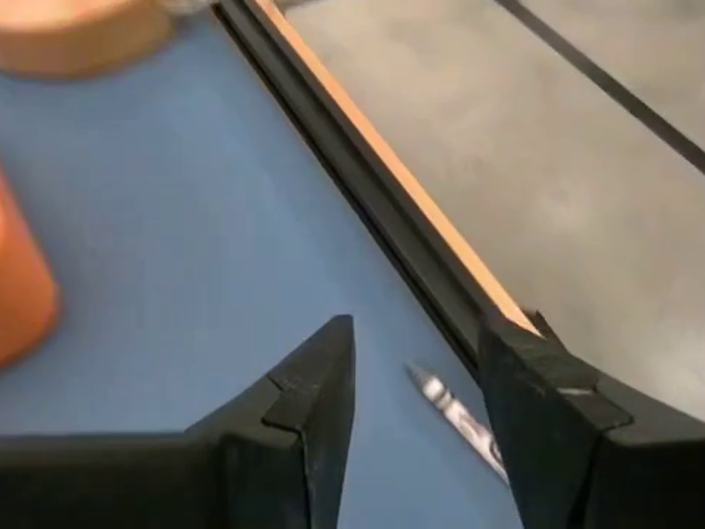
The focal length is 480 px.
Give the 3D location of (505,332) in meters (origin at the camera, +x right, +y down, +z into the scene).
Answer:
(0.030, 0.013, 0.093)

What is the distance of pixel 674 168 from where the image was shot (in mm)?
1307

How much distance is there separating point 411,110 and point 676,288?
848 millimetres

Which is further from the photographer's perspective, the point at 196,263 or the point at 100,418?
the point at 196,263

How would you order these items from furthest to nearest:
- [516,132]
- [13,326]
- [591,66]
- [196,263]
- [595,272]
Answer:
[591,66]
[516,132]
[595,272]
[196,263]
[13,326]

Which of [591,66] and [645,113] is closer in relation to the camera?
[645,113]

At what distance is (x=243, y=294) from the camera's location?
215mm

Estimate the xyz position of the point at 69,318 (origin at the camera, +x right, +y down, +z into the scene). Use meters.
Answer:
(-0.121, 0.023, 0.209)

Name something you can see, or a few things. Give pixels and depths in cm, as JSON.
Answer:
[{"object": "pale grey-white crayon", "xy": [456, 419], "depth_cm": 18.2}]

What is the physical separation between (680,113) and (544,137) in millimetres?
457

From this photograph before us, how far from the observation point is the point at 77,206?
0.780 ft

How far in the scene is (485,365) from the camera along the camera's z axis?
99 mm

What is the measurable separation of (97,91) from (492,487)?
28.6 cm

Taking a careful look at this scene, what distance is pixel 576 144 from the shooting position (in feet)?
4.429

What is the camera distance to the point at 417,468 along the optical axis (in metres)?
0.179

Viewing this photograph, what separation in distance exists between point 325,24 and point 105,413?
1690 mm

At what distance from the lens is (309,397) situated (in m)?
0.067

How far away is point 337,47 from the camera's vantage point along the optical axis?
1570mm
